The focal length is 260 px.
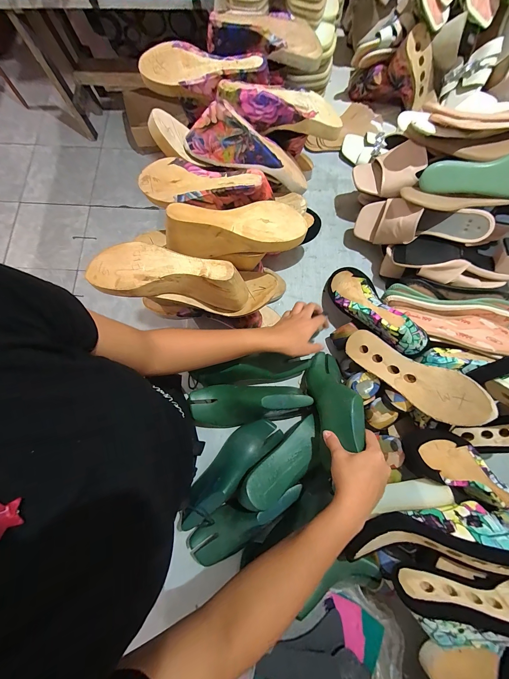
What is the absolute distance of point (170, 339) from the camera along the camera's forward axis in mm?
383

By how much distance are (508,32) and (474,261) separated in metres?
0.53

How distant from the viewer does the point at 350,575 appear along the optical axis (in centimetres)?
42.1

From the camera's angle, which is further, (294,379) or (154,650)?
(294,379)

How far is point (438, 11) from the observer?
54.3cm

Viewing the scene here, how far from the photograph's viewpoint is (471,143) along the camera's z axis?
0.49 metres

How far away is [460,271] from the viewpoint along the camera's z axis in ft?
1.71

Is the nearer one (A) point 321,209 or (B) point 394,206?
(B) point 394,206

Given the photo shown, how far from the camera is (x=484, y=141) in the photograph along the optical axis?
487mm

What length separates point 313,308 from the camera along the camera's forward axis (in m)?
0.49

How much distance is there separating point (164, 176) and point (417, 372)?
0.54m

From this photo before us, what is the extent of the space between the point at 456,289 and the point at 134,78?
6.588 ft

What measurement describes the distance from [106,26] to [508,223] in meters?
2.49

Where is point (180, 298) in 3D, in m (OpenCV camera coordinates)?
(-0.121, -0.066, 0.422)

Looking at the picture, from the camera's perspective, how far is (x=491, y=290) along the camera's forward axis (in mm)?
526

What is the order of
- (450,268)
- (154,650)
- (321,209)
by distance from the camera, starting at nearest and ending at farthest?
(154,650), (450,268), (321,209)

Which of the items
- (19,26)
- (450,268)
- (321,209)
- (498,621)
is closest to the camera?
(498,621)

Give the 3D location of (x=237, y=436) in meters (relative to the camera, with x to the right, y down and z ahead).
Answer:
(-0.032, 0.189, 0.508)

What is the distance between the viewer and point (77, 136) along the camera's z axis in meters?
1.72

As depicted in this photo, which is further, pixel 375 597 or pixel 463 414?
pixel 375 597

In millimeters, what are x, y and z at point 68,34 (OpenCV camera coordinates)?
(-1034, -1698, 1450)

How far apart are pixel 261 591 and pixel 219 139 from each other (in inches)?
24.59

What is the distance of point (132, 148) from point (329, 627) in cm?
222.6
